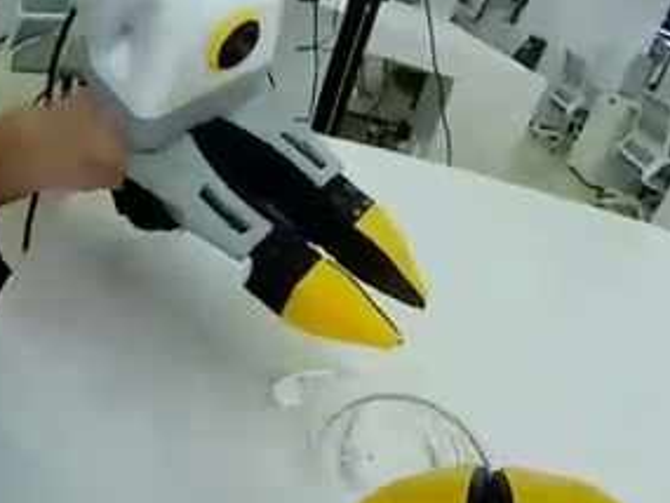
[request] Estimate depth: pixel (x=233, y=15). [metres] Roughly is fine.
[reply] 0.17 m.
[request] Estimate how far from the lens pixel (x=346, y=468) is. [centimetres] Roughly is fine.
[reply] 20 cm.
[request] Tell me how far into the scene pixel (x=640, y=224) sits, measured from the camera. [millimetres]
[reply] 621 mm.
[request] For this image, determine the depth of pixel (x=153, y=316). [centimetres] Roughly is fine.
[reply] 25 cm.
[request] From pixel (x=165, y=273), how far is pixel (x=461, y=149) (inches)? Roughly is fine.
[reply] 78 in.
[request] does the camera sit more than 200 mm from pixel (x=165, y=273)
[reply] Yes.
